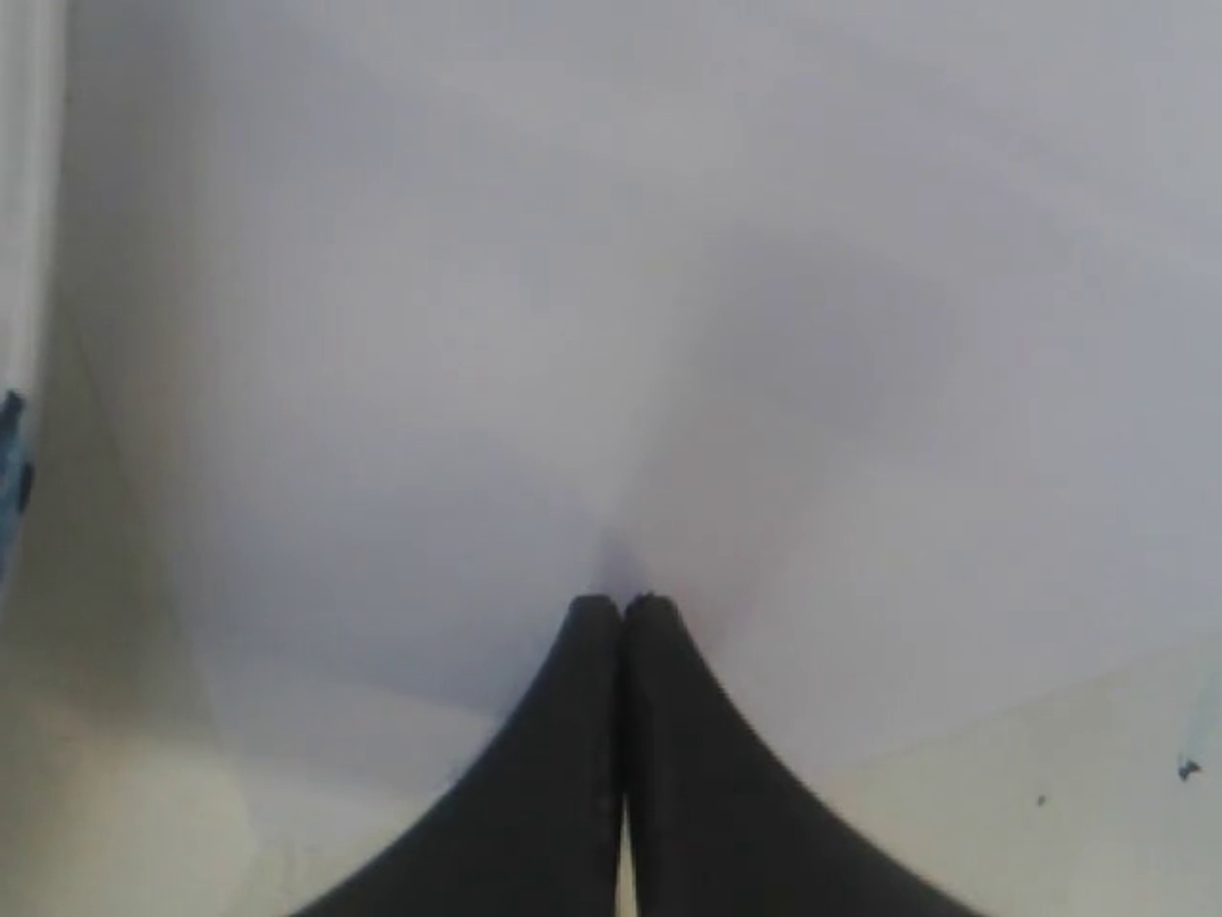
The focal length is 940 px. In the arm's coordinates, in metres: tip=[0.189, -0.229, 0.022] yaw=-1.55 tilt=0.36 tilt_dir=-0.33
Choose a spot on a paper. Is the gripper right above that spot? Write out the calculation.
Paper: pixel (575, 287)
Where the gripper would land: (614, 657)
Error right in the picture ≈ -0.005 m
Error up in the picture ≈ 0.048 m
Picture right, in the arm's axes = (cos(yaw), sin(yaw)) = (cos(-1.55), sin(-1.55)) = (0.021, -1.000)
Picture up, in the arm's axes = (-sin(yaw), cos(yaw)) = (1.000, 0.021)
Move = error right × picture right + error up × picture up = -0.005 × (0.021, -1.000) + 0.048 × (1.000, 0.021) = (0.048, 0.006) m
Target = tip + move = (0.189, -0.229) + (0.048, 0.006) = (0.237, -0.223) m
Distance to move = √(0.048² + 0.006²) = 0.048 m
Lined up (within 0.02 m)? 0.048 ≥ 0.02, so no
